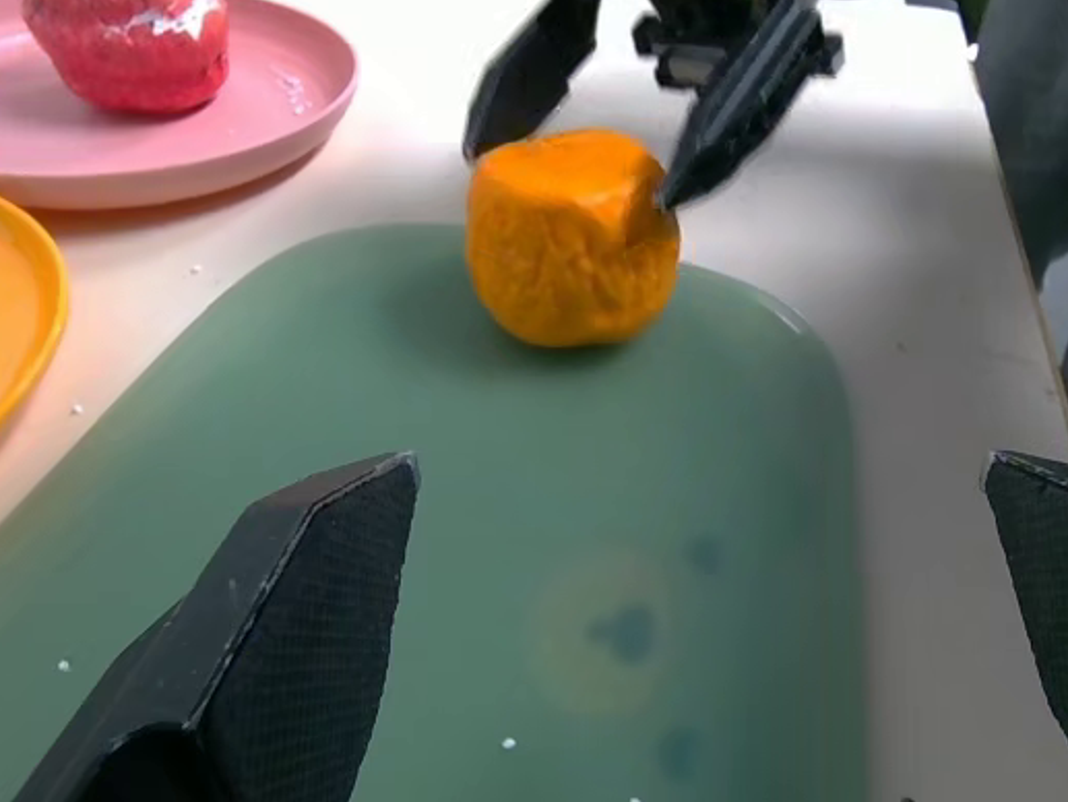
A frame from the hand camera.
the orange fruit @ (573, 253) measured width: 6.3 cm
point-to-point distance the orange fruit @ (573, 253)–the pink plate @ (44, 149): 23.3 cm
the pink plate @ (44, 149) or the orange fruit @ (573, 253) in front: the orange fruit
